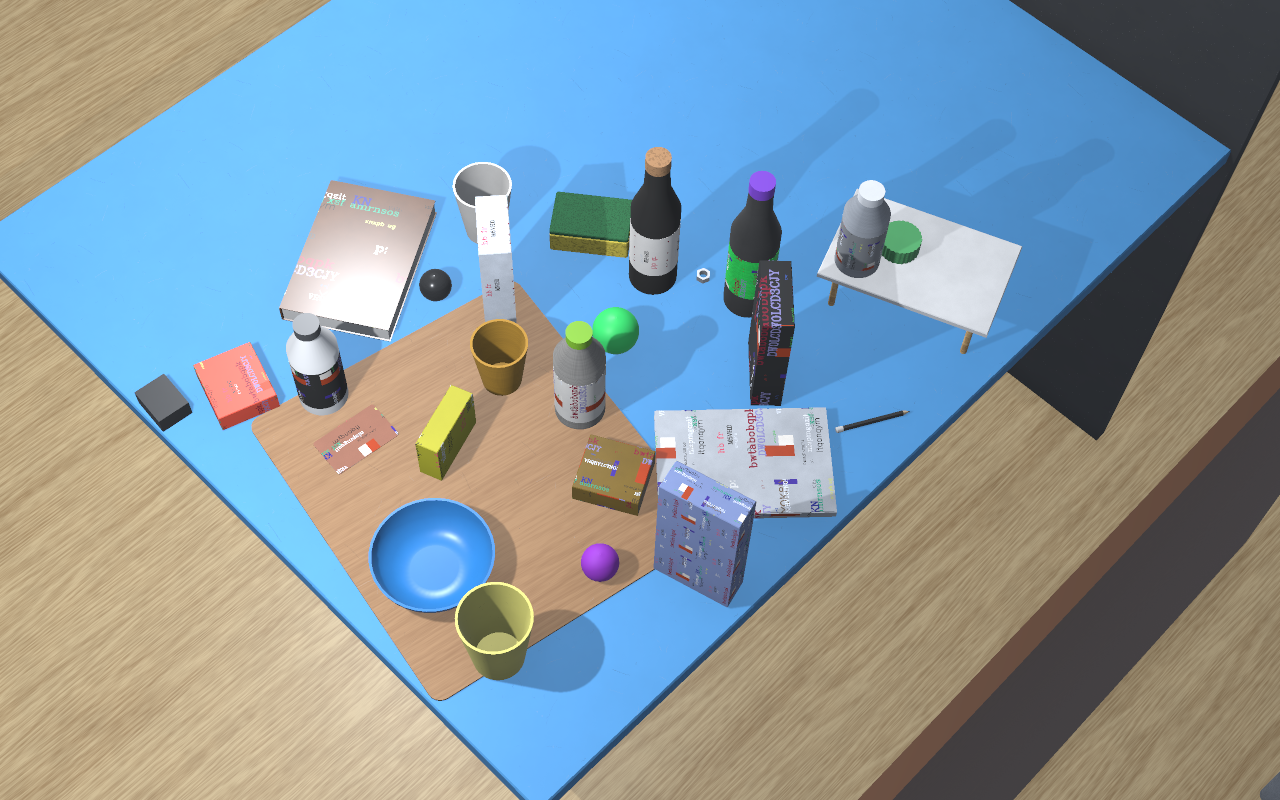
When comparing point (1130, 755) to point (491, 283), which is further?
point (1130, 755)

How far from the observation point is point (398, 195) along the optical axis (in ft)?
7.21

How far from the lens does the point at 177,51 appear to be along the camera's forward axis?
3345mm

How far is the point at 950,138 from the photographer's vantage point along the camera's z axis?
229.9 cm

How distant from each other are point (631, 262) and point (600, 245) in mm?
60

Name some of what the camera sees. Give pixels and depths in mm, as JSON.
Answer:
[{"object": "cup", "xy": [495, 628], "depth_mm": 1908}]

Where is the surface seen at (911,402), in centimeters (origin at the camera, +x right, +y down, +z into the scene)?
(32.5, 0.3, 208.7)

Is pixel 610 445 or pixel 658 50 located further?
pixel 658 50

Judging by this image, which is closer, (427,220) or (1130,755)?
(427,220)

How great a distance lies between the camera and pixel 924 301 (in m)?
2.08

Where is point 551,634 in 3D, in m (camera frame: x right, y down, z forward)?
(-0.097, 0.258, 1.922)

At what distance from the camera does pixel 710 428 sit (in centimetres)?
204.6

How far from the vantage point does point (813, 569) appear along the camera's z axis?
280.7 centimetres

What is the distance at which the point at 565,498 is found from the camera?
6.584 ft

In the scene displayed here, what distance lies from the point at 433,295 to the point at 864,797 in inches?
37.24

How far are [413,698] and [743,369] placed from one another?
0.89 m

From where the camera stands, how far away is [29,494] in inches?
112.05

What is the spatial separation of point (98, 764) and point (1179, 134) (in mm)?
1796
